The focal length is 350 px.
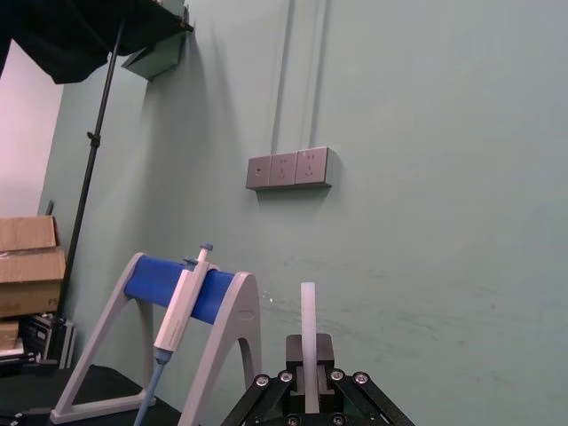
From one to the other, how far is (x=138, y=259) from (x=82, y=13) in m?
0.943

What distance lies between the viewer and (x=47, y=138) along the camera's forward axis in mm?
2417

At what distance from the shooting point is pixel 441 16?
733 millimetres

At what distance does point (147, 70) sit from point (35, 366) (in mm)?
1401

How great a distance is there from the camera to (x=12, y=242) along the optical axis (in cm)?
158.3

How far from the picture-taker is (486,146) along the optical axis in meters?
0.633

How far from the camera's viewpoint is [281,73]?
1017 millimetres

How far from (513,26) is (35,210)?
2.792m

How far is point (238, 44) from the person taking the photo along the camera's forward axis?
118.0cm

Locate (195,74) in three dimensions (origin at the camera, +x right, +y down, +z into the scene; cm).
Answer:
(-35.0, -54.9, 132.8)

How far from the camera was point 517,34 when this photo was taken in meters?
0.634

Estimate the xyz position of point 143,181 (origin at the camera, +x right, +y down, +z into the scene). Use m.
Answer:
(-0.598, -0.154, 1.447)

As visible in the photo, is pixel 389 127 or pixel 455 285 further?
pixel 389 127

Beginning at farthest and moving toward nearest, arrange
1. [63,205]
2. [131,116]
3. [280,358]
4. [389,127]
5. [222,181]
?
1. [63,205]
2. [131,116]
3. [222,181]
4. [280,358]
5. [389,127]

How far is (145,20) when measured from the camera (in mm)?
1182

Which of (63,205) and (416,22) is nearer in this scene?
(416,22)

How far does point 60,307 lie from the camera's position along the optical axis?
107.4 cm

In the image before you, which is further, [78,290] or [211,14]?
[78,290]

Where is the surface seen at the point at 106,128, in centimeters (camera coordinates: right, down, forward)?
(-94.0, -47.1, 180.8)

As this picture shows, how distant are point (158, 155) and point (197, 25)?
1.784 ft

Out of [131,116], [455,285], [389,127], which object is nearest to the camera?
[455,285]

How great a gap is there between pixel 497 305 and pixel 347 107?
0.534 m

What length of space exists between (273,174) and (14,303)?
1.470m
